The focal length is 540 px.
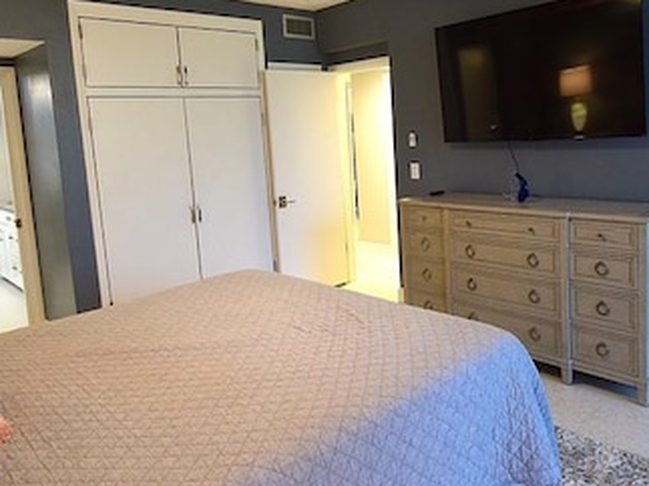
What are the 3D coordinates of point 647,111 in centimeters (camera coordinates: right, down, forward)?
(180, -73, 275)

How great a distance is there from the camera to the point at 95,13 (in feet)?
11.9

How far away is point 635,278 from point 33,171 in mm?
3984

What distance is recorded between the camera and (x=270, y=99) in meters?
4.39

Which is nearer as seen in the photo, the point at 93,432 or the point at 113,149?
the point at 93,432

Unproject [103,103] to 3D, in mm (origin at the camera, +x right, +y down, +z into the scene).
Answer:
(-1455, -963, 3765)

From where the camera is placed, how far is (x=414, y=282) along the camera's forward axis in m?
3.74

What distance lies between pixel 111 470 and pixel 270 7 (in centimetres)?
391

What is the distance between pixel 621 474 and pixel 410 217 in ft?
6.32

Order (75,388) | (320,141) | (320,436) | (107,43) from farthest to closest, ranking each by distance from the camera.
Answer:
(320,141) → (107,43) → (75,388) → (320,436)

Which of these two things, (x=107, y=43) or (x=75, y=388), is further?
(x=107, y=43)

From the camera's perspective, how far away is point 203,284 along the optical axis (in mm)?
2847

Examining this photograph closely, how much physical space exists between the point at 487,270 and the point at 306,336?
1574mm

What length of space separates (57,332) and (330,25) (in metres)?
3.33

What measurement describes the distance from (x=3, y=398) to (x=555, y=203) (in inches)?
106

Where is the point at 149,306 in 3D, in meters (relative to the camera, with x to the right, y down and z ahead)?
(-0.75, 0.25, 2.58)

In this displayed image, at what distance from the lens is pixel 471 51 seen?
336 cm

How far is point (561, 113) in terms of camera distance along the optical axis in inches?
118

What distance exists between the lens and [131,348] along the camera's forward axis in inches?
83.1

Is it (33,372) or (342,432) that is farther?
(33,372)

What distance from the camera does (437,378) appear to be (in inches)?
64.9

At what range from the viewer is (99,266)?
3.91m

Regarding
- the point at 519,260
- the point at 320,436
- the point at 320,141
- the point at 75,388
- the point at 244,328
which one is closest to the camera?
the point at 320,436
